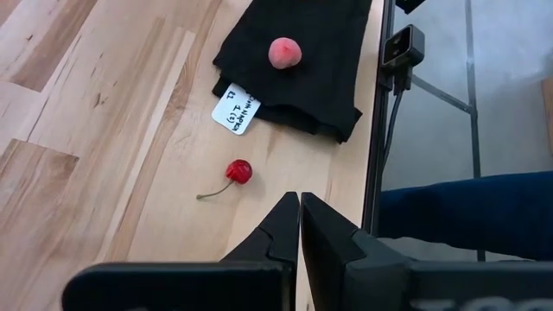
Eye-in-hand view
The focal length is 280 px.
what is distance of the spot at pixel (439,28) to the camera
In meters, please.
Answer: The spot at pixel (439,28) sits about 2.080 meters away.
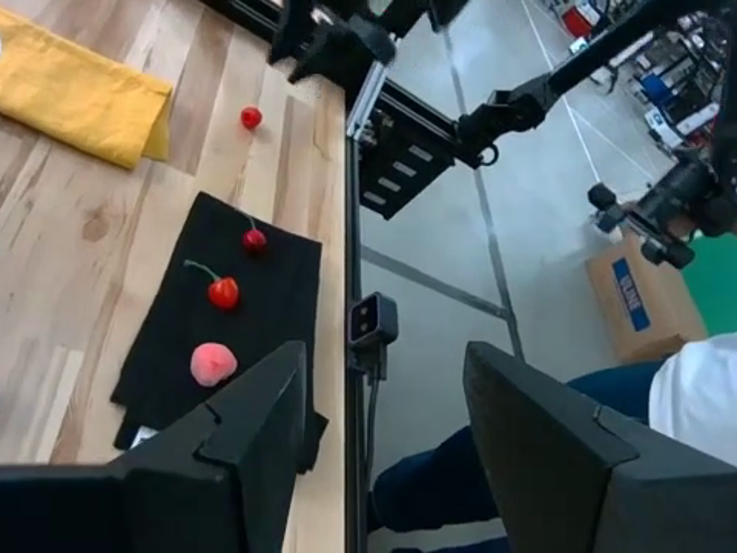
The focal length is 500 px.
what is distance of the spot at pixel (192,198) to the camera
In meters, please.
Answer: The spot at pixel (192,198) sits about 0.482 meters away.
